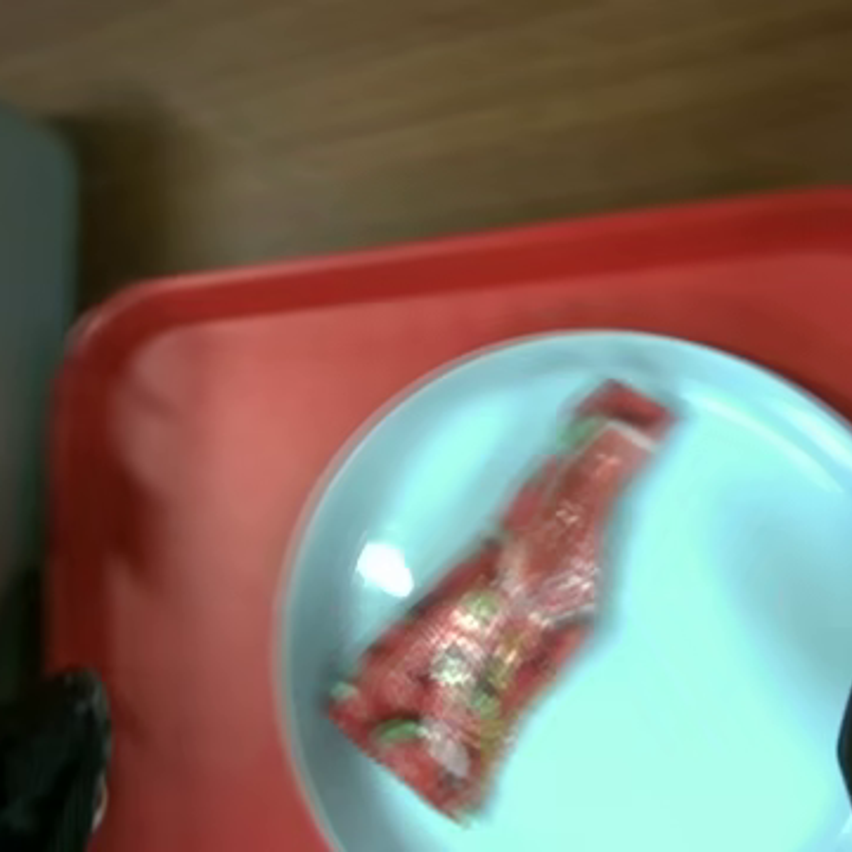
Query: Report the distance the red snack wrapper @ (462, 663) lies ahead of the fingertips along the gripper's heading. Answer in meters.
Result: approximately 0.105 m
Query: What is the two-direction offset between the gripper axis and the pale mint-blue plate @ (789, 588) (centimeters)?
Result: 8.6 cm right and 5.7 cm down
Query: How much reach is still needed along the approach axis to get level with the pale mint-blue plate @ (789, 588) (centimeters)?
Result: approximately 10.1 cm
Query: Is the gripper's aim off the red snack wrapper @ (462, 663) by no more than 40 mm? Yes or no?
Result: no
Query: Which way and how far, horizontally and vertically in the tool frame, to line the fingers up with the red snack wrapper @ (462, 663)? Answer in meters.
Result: 0.004 m left and 0.087 m down
